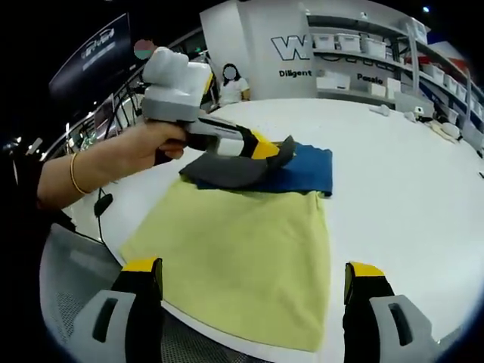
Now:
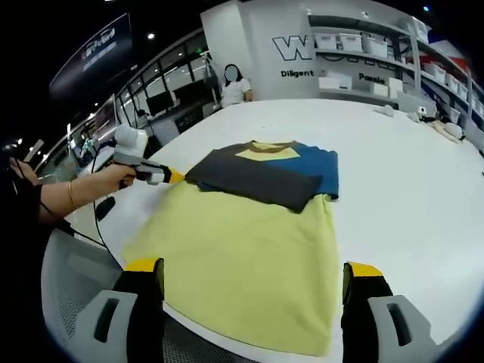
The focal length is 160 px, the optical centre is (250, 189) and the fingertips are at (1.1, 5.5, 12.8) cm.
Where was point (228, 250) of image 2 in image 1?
[223, 245]
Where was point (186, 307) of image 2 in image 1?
[183, 302]
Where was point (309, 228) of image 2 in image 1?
[301, 224]
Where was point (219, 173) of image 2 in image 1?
[215, 170]
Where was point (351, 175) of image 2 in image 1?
[345, 173]
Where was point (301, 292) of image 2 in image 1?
[293, 287]
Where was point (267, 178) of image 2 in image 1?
[261, 174]
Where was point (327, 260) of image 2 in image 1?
[320, 256]
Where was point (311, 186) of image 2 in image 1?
[305, 183]
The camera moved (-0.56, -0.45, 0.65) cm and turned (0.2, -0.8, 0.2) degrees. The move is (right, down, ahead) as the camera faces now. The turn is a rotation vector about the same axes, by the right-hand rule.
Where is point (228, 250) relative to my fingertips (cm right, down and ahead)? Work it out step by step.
In image 1: (223, 245)
Lens distortion: small
Corrected for the turn = (223, 245) rotated by (-0.2, 0.8, -0.2) degrees = (225, 246)
Shift in y = 246 - 250 = -4 px, too small to triangulate
Depth by eye ≈ 21.3 cm
Right of the camera ≈ -3.1 cm
Down from the camera ≈ 8.6 cm
Offset = (right, down, depth) - fingertips = (-3.1, 8.6, 21.3) - (1.1, 5.5, 12.8) = (-4.2, 3.1, 8.5) cm
Would the fingertips close on that exact spot? no
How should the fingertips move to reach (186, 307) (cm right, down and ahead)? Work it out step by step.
In image 1: (183, 302)
Lens distortion: too large to triangulate
Depth by eye ≈ 15.2 cm
Right of the camera ≈ -8.3 cm
Down from the camera ≈ 15.2 cm
Offset = (right, down, depth) - fingertips = (-8.3, 15.2, 15.2) - (1.1, 5.5, 12.8) = (-9.4, 9.7, 2.4) cm
Would the fingertips close on that exact spot? no
